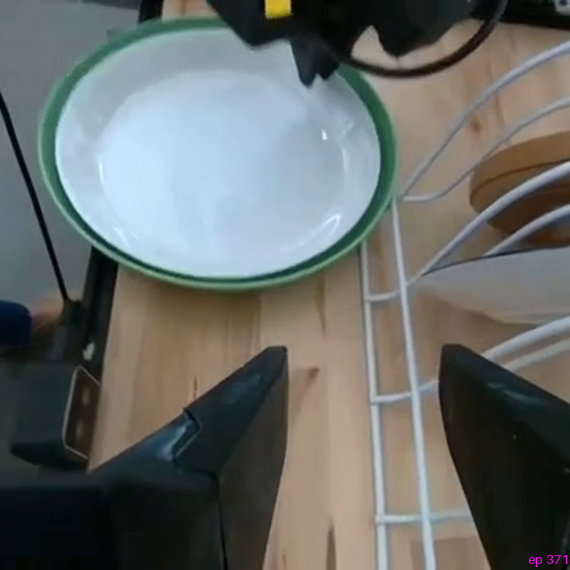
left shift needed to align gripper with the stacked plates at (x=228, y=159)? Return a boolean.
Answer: True
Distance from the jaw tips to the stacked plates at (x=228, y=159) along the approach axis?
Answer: 12.2 inches
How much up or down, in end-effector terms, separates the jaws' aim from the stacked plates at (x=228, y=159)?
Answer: 0.3 inches up
